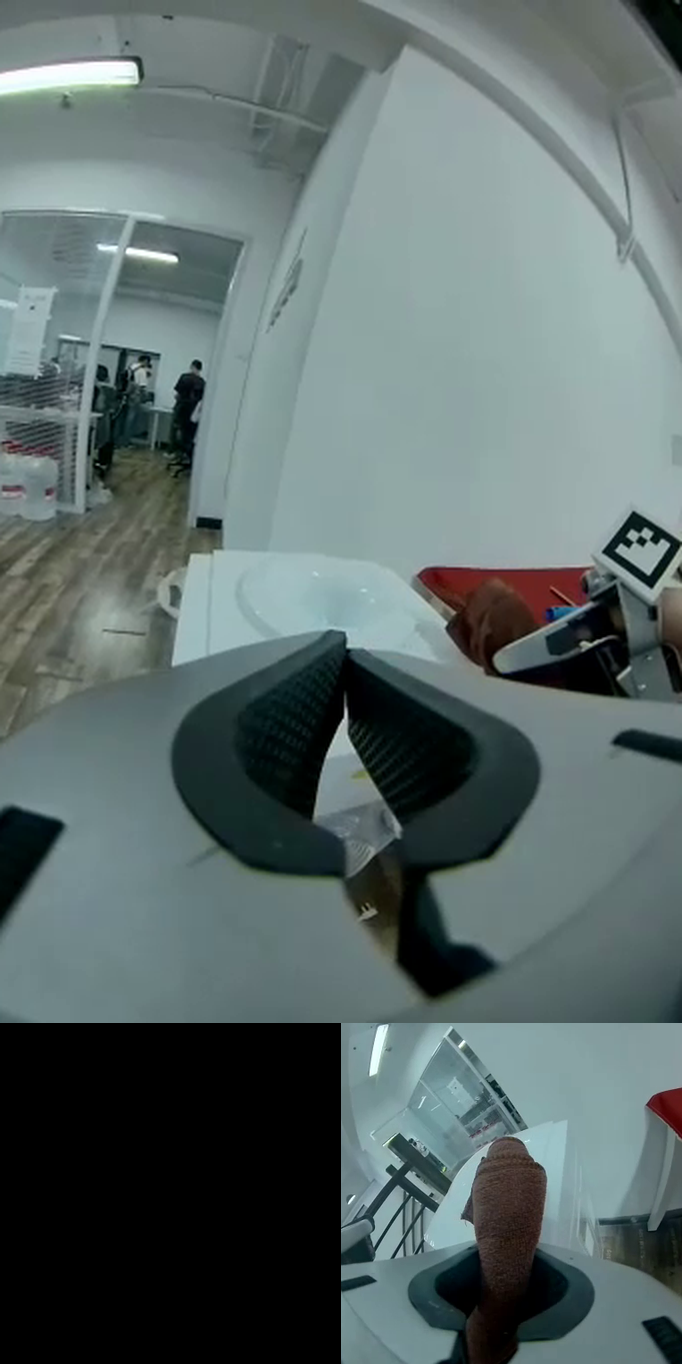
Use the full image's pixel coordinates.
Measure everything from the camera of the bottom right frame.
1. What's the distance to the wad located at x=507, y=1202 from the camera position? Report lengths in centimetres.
7.8
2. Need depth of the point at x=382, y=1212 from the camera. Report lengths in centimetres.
198.2
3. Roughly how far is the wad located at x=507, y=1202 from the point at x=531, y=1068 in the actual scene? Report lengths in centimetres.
39.5
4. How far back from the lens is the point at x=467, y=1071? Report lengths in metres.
1.902
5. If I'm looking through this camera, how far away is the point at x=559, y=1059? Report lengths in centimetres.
23.4
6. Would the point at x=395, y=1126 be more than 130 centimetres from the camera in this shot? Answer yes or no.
yes
